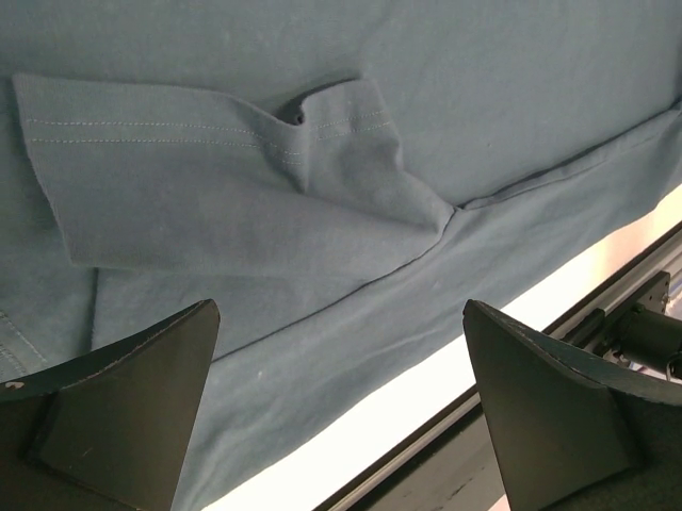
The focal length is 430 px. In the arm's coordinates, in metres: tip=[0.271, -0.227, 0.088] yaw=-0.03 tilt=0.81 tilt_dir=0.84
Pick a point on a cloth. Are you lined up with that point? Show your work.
Cloth: at (207, 149)
Where the gripper would land if lowered straight down: (276, 280)
Offset right in the image: about -0.017 m
Offset up in the image: about 0.054 m
Image right, in the arm's axes = (cos(yaw), sin(yaw)) = (cos(-0.03), sin(-0.03)) = (1.000, -0.030)
Image up, in the arm's axes = (-sin(yaw), cos(yaw)) = (0.030, 1.000)
Move = offset right * image right + offset up * image up = -0.017 * (1.000, -0.030) + 0.054 * (0.030, 1.000) = (-0.015, 0.055) m
Goal = tip + move = (0.271, -0.227) + (-0.015, 0.055) = (0.256, -0.172) m
Distance to move = sqrt((-0.015)^2 + 0.055^2) = 0.057 m
Lined up (within 0.02 m)? 0.057 >= 0.02, so no
